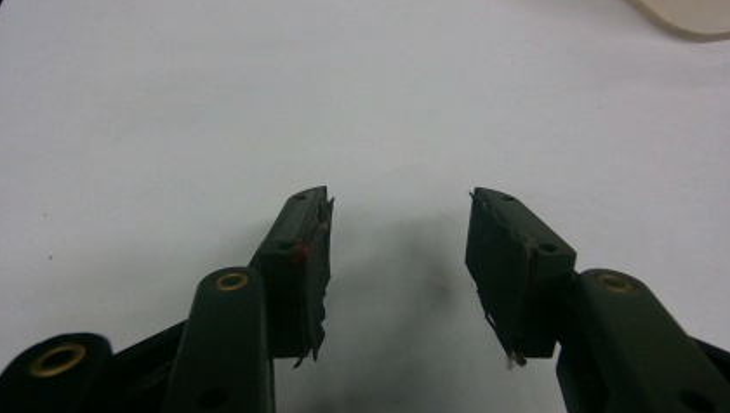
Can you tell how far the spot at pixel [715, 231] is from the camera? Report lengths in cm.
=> about 13.3 centimeters
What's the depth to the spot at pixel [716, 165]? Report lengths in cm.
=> about 15.0 centimeters
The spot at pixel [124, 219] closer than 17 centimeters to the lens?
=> yes
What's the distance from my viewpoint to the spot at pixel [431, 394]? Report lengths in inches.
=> about 3.9 inches
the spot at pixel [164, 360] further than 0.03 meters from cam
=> yes
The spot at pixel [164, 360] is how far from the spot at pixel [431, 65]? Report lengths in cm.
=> about 15.9 centimeters
